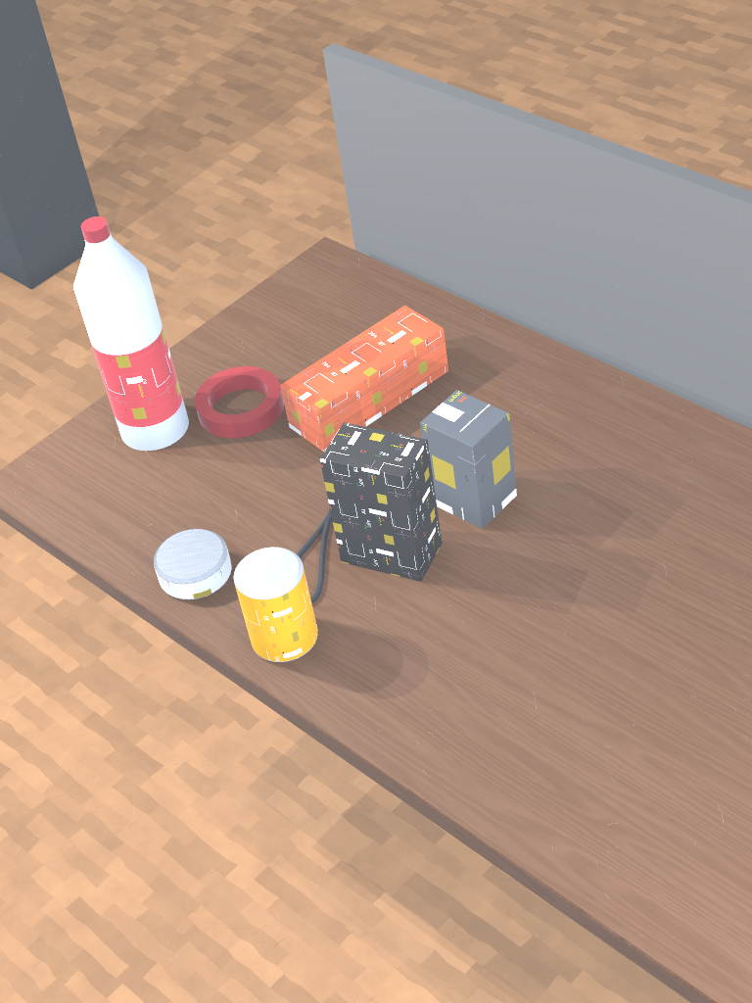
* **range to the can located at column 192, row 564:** 1.78 metres
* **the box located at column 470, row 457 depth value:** 1.74 metres
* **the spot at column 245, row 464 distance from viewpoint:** 1.94 metres
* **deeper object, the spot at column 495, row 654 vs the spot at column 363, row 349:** The spot at column 363, row 349
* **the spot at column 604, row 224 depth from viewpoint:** 1.94 metres
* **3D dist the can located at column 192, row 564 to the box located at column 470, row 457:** 0.33 metres
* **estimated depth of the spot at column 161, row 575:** 1.78 metres
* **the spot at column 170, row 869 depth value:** 2.28 metres
